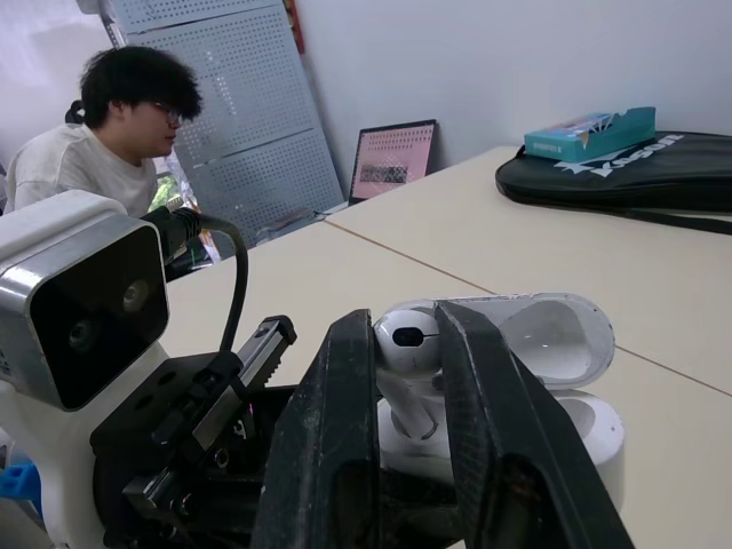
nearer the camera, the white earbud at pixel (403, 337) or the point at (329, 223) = the white earbud at pixel (403, 337)
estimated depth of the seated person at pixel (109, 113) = 943 mm
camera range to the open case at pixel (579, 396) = 95 mm
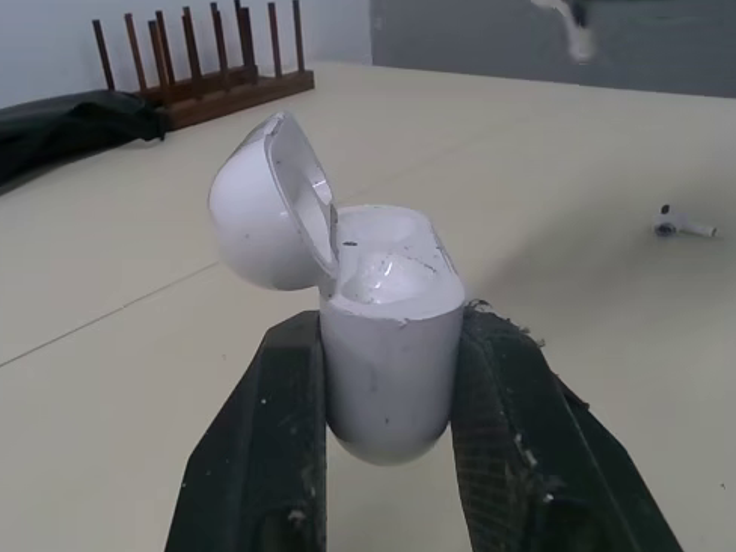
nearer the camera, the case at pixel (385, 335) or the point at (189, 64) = the case at pixel (385, 335)
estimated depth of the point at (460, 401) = 82 mm
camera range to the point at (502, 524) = 67 mm
